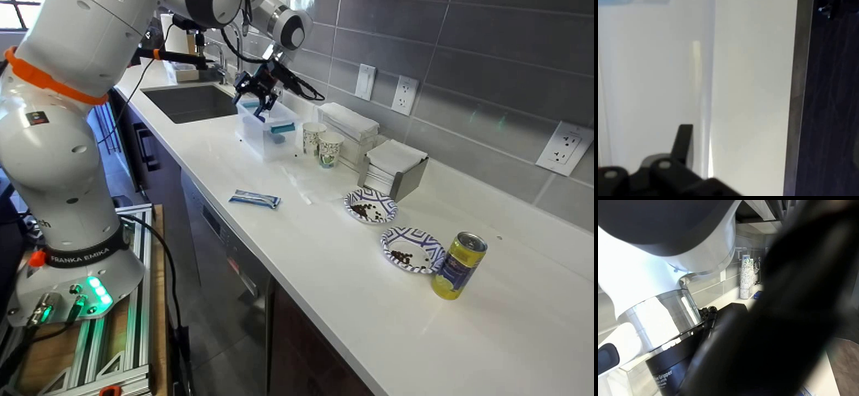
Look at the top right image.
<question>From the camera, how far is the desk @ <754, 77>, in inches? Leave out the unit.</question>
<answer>14.6</answer>
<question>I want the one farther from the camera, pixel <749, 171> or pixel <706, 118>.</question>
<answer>pixel <749, 171></answer>
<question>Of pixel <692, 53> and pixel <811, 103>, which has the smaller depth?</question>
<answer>pixel <692, 53></answer>
